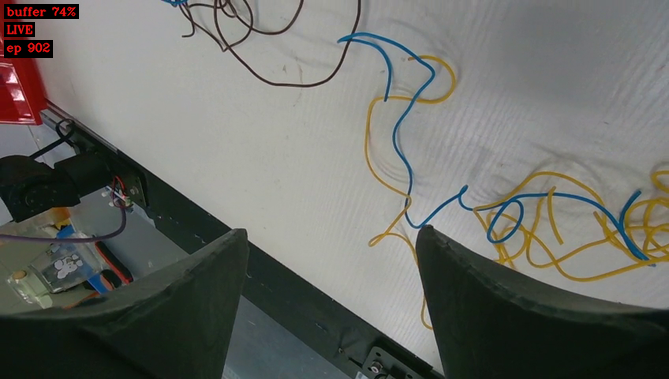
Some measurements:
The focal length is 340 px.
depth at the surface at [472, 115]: 0.211 m
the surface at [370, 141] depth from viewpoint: 0.261 m
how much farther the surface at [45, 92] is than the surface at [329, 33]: 0.330 m
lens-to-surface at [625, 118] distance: 0.171 m
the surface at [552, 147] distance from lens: 0.196 m
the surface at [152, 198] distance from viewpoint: 0.533 m
